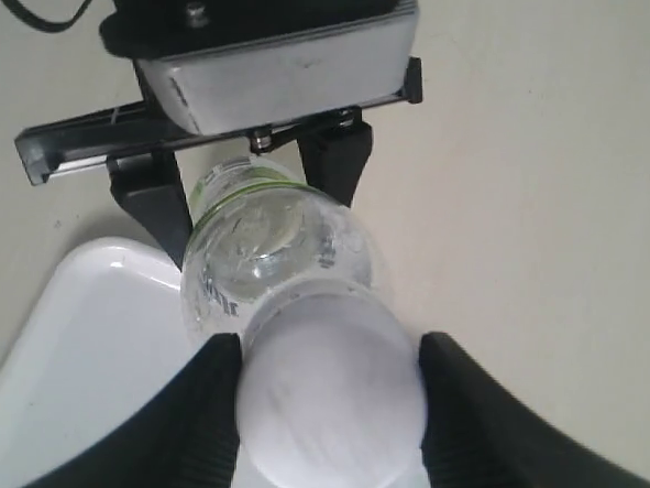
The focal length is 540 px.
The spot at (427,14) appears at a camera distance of 397 mm.
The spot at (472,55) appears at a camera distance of 403 mm.
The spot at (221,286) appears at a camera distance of 172 mm.
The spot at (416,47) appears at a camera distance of 390 mm.
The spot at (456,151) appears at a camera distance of 390 mm.
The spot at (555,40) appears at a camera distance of 428 mm.
